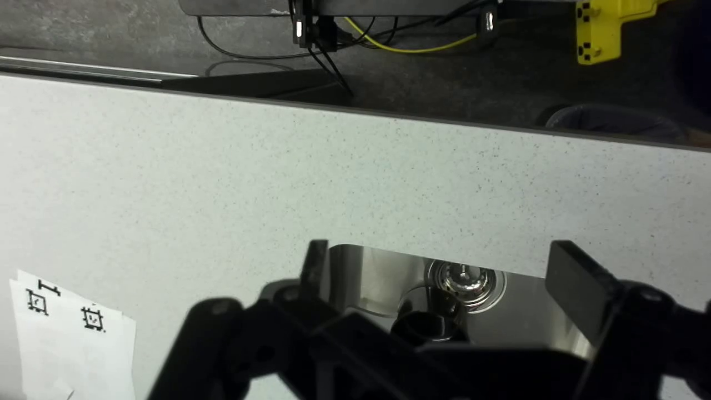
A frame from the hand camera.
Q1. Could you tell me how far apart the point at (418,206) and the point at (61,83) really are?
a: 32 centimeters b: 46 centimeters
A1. b

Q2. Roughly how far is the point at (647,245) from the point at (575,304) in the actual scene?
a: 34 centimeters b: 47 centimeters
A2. a

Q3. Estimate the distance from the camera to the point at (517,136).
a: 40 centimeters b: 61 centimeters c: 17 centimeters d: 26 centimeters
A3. a

